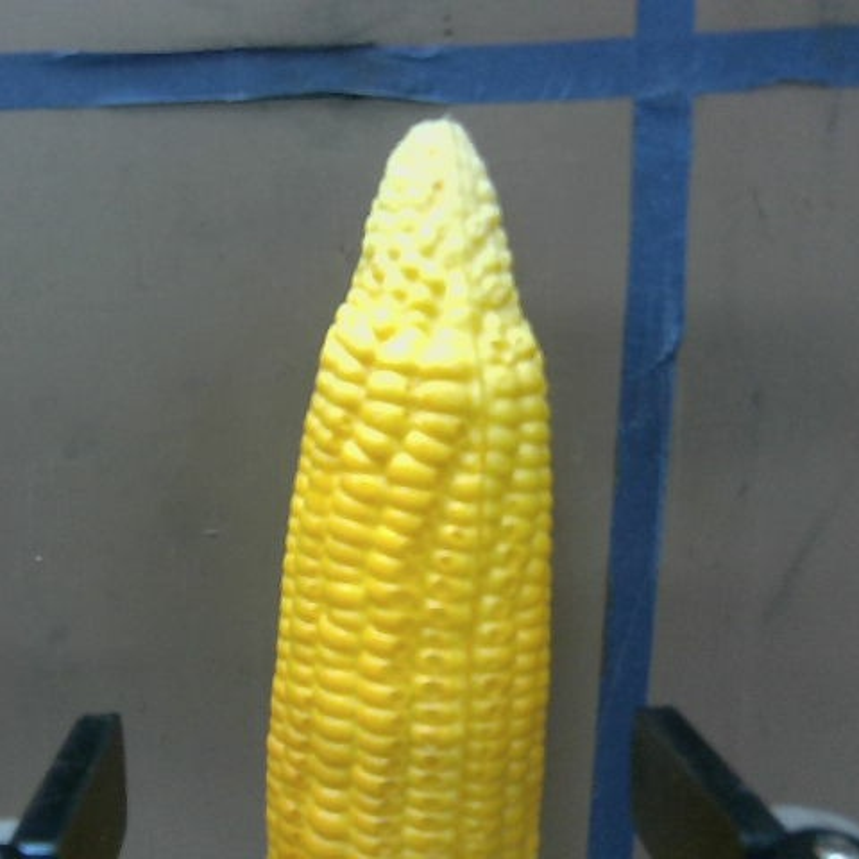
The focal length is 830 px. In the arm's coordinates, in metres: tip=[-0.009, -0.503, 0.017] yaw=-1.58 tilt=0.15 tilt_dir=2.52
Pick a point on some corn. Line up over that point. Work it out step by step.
Corn: at (410, 680)
Going straight down, the gripper lands at: (369, 729)
Error right in the image: about 0.007 m
Error up in the image: about 0.026 m
Image right, in the arm's axes = (cos(yaw), sin(yaw)) = (cos(-1.58), sin(-1.58)) = (-0.009, -1.000)
Image up, in the arm's axes = (-sin(yaw), cos(yaw)) = (1.000, -0.009)
Move = error right * image right + error up * image up = 0.007 * (-0.009, -1.000) + 0.026 * (1.000, -0.009) = (0.026, -0.007) m
Goal = tip + move = (-0.009, -0.503) + (0.026, -0.007) = (0.017, -0.510) m
Distance to move = sqrt(0.026^2 + (-0.007)^2) = 0.027 m
Already lined up (within 0.02 m)? 0.027 >= 0.02, so no
